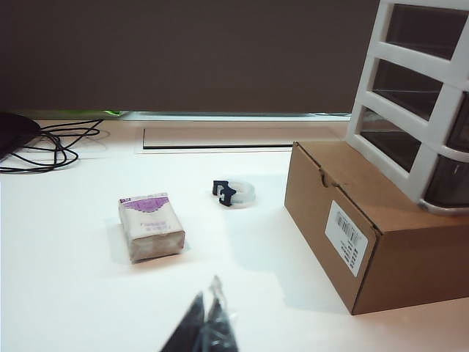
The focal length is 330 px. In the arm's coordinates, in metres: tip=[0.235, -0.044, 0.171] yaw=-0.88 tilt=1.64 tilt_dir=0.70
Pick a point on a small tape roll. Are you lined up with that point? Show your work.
Small tape roll: at (234, 192)
Where the gripper would land, going straight down: below the picture
Offset right in the picture: about 0.006 m
Offset up in the picture: about 0.301 m
Picture right, in the arm's axes = (cos(yaw), sin(yaw)) = (cos(-0.88), sin(-0.88)) = (0.637, -0.771)
Picture up, in the arm's axes = (-sin(yaw), cos(yaw)) = (0.771, 0.637)
Move = offset right * picture right + offset up * picture up = 0.006 * (0.637, -0.771) + 0.301 * (0.771, 0.637) = (0.236, 0.187) m
Target = tip + move = (0.235, -0.044) + (0.236, 0.187) = (0.471, 0.143) m
Distance to move = sqrt(0.236^2 + 0.187^2) = 0.301 m
Lined up (within 0.02 m)? 0.301 >= 0.02, so no
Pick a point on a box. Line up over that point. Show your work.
Box: at (344, 221)
Where the gripper would land, going straight down: below the picture
Offset right in the picture: about 0.104 m
Offset up in the picture: about 0.180 m
Picture right, in the arm's axes = (cos(yaw), sin(yaw)) = (cos(-0.88), sin(-0.88)) = (0.637, -0.771)
Picture up, in the arm's axes = (-sin(yaw), cos(yaw)) = (0.771, 0.637)
Move = offset right * picture right + offset up * picture up = 0.104 * (0.637, -0.771) + 0.180 * (0.771, 0.637) = (0.205, 0.034) m
Target = tip + move = (0.235, -0.044) + (0.205, 0.034) = (0.440, -0.010) m
Distance to move = sqrt(0.205^2 + 0.034^2) = 0.208 m
Lined up before moving (within 0.02 m)? 0.208 >= 0.02, so no
